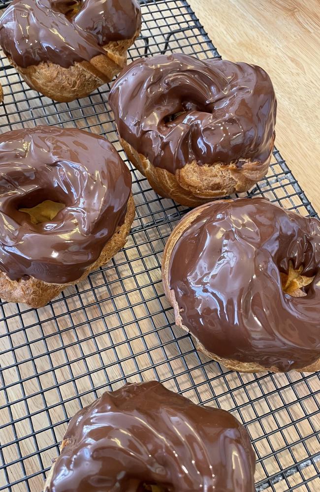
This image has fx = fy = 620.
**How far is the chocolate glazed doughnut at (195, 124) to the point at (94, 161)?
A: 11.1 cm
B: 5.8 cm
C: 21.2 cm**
B

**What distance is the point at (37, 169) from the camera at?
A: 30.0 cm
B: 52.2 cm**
A

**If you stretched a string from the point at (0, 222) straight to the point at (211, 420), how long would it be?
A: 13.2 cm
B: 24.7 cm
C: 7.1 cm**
A

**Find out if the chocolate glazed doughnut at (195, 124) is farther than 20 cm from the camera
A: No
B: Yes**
B

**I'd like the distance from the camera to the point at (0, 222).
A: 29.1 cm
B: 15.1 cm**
A

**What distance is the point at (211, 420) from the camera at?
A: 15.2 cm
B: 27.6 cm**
B

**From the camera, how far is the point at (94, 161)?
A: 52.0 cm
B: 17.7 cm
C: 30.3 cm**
C

